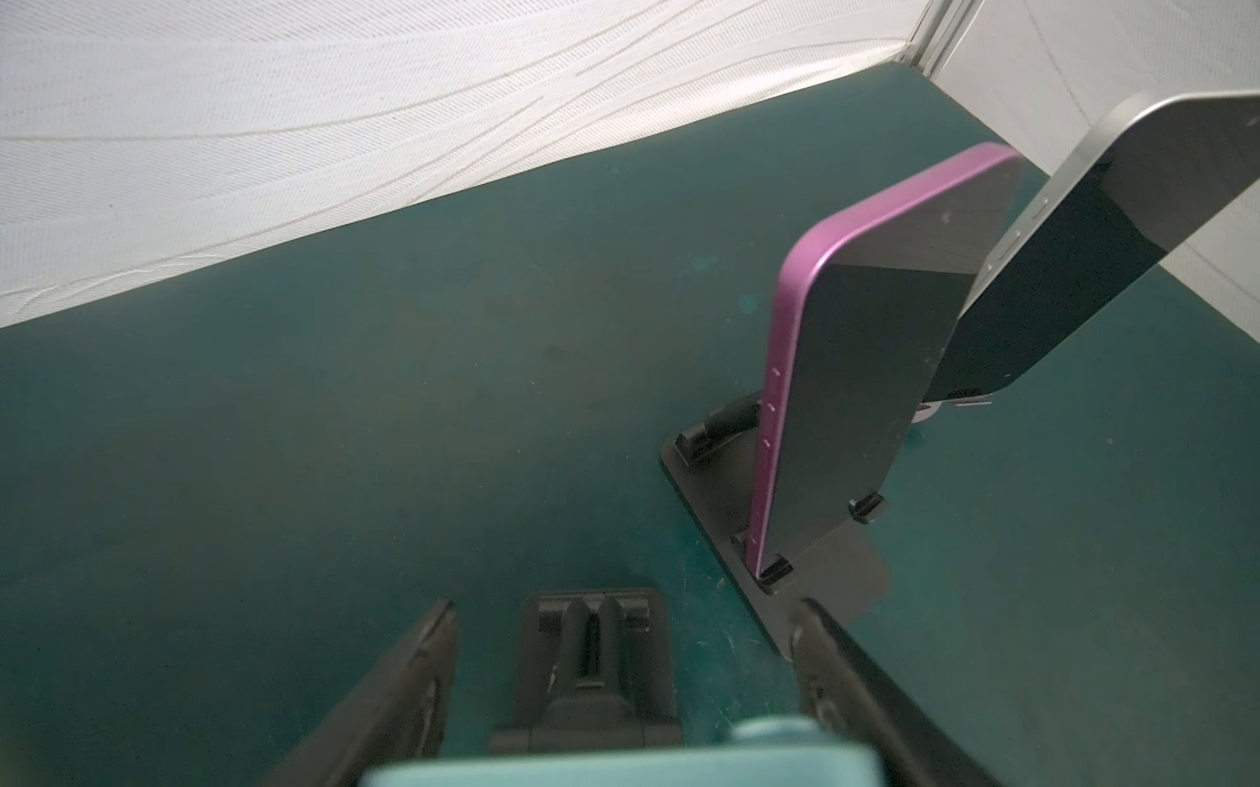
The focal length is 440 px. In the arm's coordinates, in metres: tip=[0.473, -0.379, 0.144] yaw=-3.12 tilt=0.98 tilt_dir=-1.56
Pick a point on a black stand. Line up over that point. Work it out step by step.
Black stand: at (610, 698)
Going straight down, the gripper lands at: (612, 637)
Error right in the image ~ -0.001 m
Error up in the image ~ -0.014 m
Image right, in the arm's axes = (cos(yaw), sin(yaw)) = (cos(-3.12), sin(-3.12)) = (-1.000, -0.022)
Image up, in the arm's axes = (-sin(yaw), cos(yaw)) = (0.022, -1.000)
Move = error right * image right + error up * image up = -0.001 * (-1.000, -0.022) + (-0.014) * (0.022, -1.000) = (0.001, 0.014) m
New position = tip + move = (0.473, -0.379) + (0.001, 0.014) = (0.474, -0.365) m
Length of the move = sqrt(0.001**2 + 0.014**2) = 0.014 m
Lined up to begin with (within 0.02 m)? 0.014 < 0.02, so yes
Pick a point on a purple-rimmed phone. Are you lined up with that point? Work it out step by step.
Purple-rimmed phone: at (877, 277)
Going straight down, the gripper lands at: (612, 637)
Error right in the image ~ 0.055 m
Error up in the image ~ 0.063 m
Image right, in the arm's axes = (cos(yaw), sin(yaw)) = (cos(-3.12), sin(-3.12)) = (-1.000, -0.022)
Image up, in the arm's axes = (-sin(yaw), cos(yaw)) = (0.022, -1.000)
Move = error right * image right + error up * image up = 0.055 * (-1.000, -0.022) + 0.063 * (0.022, -1.000) = (-0.054, -0.064) m
New position = tip + move = (0.473, -0.379) + (-0.054, -0.064) = (0.419, -0.443) m
Length of the move = sqrt((-0.054)**2 + (-0.064)**2) = 0.084 m
Lined up (within 0.02 m)? 0.084 >= 0.02, so no
